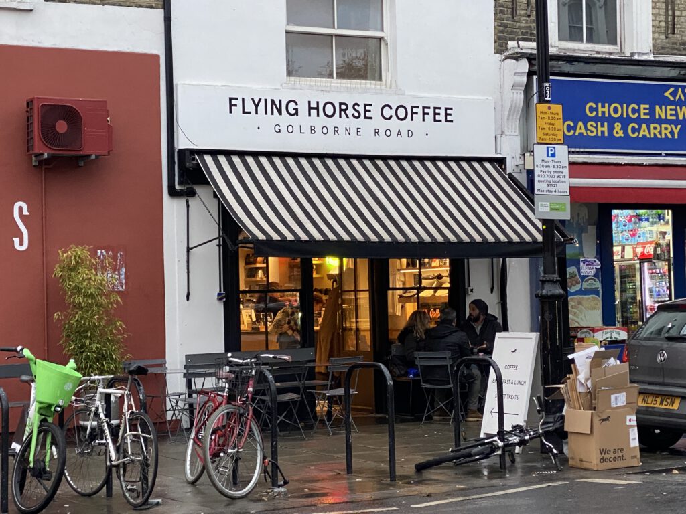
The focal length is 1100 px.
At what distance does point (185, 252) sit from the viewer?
42.7 ft

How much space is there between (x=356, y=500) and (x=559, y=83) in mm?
8045

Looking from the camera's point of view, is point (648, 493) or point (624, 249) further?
point (624, 249)

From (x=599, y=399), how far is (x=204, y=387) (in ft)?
16.4

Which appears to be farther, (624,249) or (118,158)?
(624,249)

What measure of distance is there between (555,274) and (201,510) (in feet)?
15.1

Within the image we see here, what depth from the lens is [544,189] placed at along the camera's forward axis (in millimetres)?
11234

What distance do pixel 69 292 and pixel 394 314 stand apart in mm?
4773

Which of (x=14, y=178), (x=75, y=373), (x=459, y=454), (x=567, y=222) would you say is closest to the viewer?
(x=75, y=373)

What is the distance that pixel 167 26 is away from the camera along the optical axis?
42.6ft

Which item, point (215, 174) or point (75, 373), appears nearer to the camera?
point (75, 373)

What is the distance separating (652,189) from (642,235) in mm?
1451

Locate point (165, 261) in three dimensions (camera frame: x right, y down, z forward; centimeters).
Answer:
(-210, 5, 1296)

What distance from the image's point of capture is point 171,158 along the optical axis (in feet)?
42.5

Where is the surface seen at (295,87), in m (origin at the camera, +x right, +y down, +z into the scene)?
(-0.60, -2.12, 13.72)

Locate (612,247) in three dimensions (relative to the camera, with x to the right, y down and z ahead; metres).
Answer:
(3.88, -0.14, 15.80)

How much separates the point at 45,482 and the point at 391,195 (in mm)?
6368

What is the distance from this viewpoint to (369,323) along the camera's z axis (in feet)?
49.6

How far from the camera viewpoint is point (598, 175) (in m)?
14.6

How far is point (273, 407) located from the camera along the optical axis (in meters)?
9.02

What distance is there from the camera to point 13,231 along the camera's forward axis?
12203 mm

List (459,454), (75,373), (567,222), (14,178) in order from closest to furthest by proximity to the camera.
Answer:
(75,373) → (459,454) → (14,178) → (567,222)

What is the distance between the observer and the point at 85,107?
12.3 m
